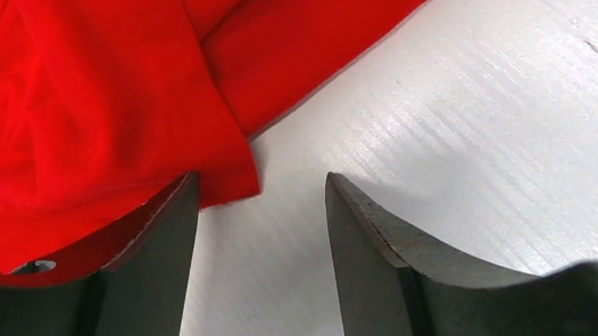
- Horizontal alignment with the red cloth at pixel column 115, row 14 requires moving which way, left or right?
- Left
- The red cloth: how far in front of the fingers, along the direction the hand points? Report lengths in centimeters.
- 4.8 centimetres
